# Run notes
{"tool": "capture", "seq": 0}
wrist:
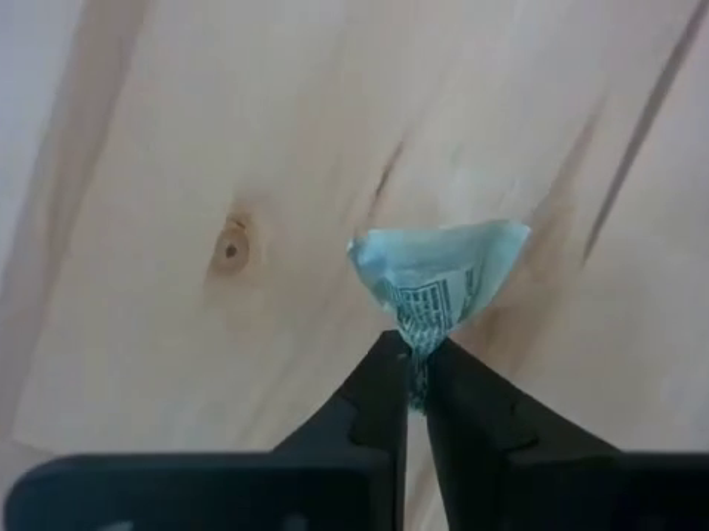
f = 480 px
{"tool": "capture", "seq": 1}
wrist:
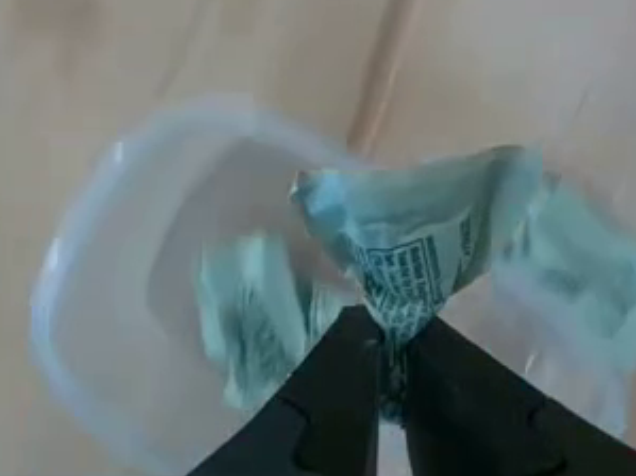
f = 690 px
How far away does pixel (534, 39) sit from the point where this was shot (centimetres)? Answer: 19.2
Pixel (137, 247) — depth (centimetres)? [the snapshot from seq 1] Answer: 21.5
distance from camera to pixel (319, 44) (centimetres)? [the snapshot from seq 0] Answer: 11.0
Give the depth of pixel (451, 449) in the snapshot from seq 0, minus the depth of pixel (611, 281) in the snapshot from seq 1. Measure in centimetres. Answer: -12.6
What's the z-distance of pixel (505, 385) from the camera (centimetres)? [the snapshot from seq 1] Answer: 7.8
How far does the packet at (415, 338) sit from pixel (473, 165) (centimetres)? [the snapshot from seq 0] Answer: 4.6
